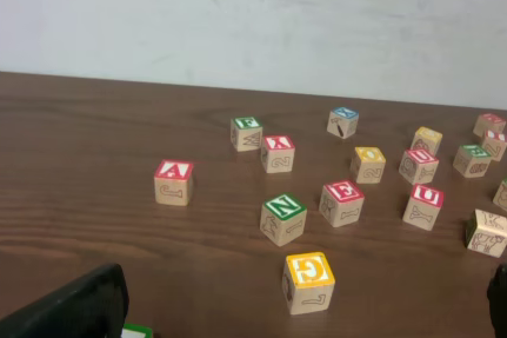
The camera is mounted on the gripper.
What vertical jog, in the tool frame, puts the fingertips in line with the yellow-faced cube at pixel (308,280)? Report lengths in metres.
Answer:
It's 0.129 metres down in the gripper's frame.
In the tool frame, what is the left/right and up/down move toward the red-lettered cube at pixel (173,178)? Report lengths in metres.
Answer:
Move the gripper 0.119 metres to the left and 0.103 metres down.
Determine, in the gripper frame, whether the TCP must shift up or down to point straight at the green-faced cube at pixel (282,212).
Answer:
In the gripper's frame, the vertical direction toward the green-faced cube at pixel (282,212) is down.
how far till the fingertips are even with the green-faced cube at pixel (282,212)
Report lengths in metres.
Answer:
Still 0.199 metres.
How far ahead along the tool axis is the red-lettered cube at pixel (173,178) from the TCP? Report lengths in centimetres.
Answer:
22.8 centimetres in the pointing direction.
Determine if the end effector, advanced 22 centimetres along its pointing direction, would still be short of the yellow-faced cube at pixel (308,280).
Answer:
No.
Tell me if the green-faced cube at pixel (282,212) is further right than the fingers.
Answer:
No.
